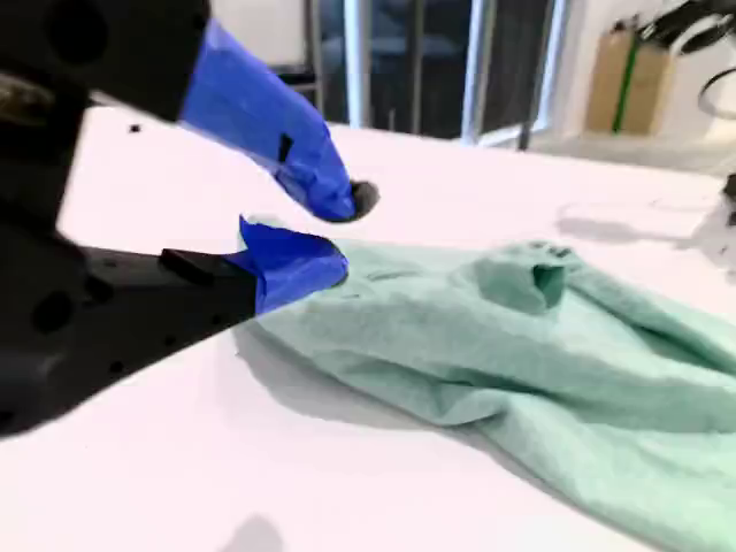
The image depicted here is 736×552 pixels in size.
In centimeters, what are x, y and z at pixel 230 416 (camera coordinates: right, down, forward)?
(-5.5, 5.6, 17.0)

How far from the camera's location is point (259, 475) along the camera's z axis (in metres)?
0.147

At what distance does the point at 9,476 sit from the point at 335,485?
9.5 cm

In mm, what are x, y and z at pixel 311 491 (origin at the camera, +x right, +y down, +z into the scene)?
(-23, 70, 141)

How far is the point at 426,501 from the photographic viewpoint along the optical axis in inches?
5.42

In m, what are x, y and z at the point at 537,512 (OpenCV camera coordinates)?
(0.038, 0.072, 0.135)

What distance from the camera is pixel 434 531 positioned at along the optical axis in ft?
0.425

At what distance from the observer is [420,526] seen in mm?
131

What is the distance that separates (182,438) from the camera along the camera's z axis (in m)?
0.161

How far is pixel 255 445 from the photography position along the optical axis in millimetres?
157

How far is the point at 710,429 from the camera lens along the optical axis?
154 mm

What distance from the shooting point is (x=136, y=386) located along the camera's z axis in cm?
18.6

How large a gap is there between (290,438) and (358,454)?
23 mm

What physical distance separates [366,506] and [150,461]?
0.068 metres

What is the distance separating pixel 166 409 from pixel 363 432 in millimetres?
70

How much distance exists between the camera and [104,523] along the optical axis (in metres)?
0.133

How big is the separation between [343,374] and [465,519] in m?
0.068

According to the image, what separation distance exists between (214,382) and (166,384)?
0.017m
